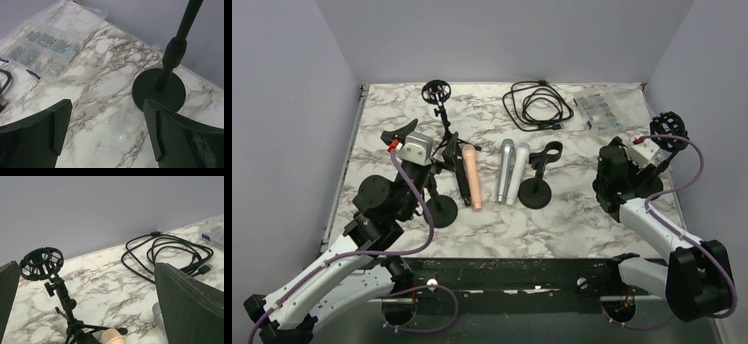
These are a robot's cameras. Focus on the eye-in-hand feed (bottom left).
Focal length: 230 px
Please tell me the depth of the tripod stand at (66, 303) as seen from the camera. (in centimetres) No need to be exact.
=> 45 centimetres
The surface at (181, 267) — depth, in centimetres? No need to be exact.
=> 71 centimetres
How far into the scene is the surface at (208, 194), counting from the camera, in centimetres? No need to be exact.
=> 83 centimetres
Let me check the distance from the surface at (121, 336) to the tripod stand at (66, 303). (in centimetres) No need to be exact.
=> 14 centimetres
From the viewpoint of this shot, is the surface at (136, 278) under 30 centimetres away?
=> nope
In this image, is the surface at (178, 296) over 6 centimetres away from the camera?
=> yep
